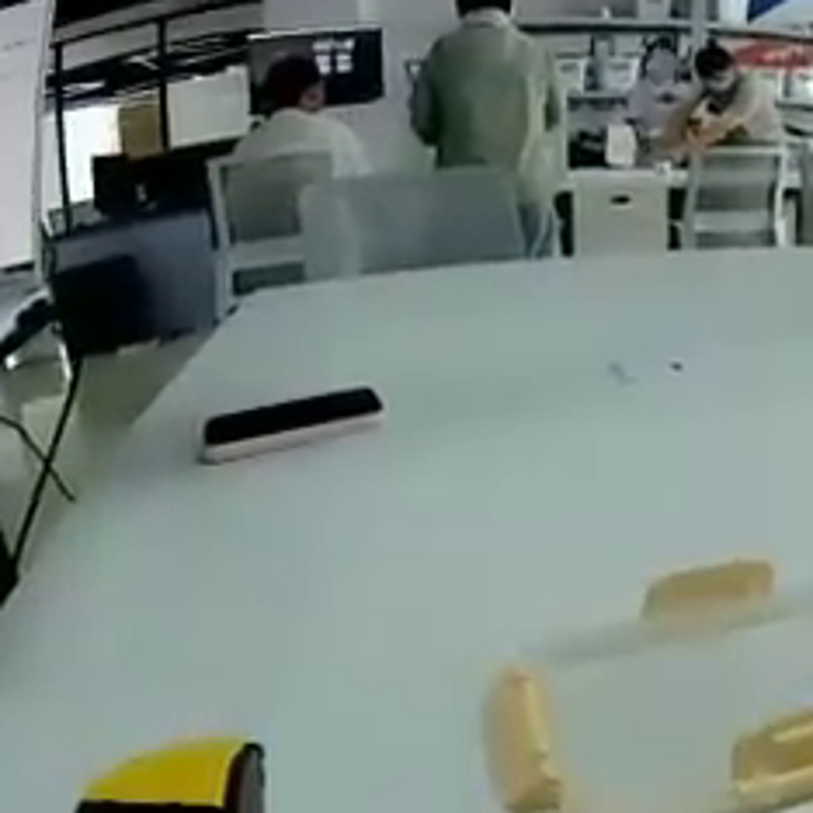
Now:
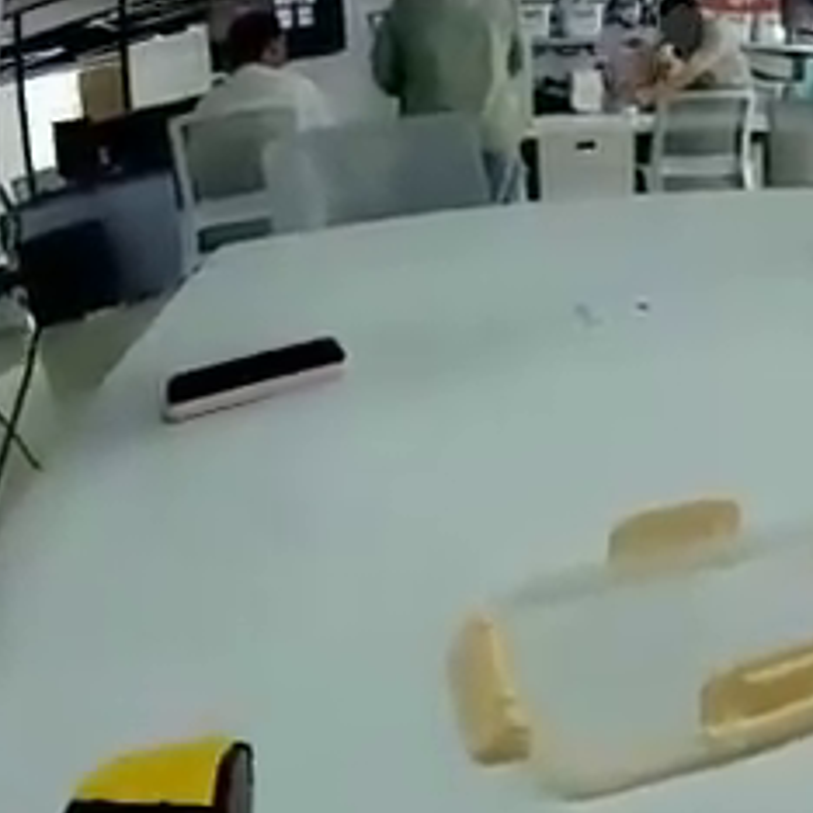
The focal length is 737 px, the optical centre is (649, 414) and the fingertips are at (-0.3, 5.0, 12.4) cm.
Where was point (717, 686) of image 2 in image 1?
[747, 743]
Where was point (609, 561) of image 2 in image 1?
[643, 618]
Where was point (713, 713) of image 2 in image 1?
[744, 770]
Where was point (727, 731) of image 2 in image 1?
[758, 787]
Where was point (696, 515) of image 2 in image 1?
[730, 576]
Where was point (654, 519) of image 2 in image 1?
[689, 579]
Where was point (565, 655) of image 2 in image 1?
[599, 711]
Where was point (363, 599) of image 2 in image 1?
[397, 647]
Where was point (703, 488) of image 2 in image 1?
[738, 551]
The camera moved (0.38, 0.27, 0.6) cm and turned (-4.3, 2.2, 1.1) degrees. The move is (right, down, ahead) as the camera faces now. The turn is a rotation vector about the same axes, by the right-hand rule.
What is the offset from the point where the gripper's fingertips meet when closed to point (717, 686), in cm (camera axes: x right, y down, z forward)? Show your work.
Same point in image 1: (747, 743)
Lens distortion: too large to triangulate
Depth by eye ≈ 22.6 cm
Right of the camera ≈ 2.2 cm
Down from the camera ≈ 8.8 cm
Offset = (right, down, depth) - fingertips = (2.2, 8.8, 22.6) - (-0.3, 5.0, 12.4) = (2.5, 3.8, 10.2) cm
Between the fingers? no
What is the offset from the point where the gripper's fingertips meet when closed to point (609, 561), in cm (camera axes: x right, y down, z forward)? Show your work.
Same point in image 1: (643, 618)
Lens distortion: small
Corrected for the turn = (643, 618) rotated by (4.3, -2.2, -1.1) degrees = (618, 560)
Parallax in x = 618 - 609 = 9 px, too small to triangulate
Depth by eye ≈ 31.4 cm
Right of the camera = (x - centre x) × depth / focal length = (609 - 649) × 31.4 / 737 = -1.7 cm
Down from the camera = (y - centre y) × depth / focal length = (561 - 414) × 31.4 / 737 = 6.3 cm
Offset = (right, down, depth) - fingertips = (-1.7, 6.3, 31.4) - (-0.3, 5.0, 12.4) = (-1.4, 1.3, 19.0) cm
Between the fingers? no
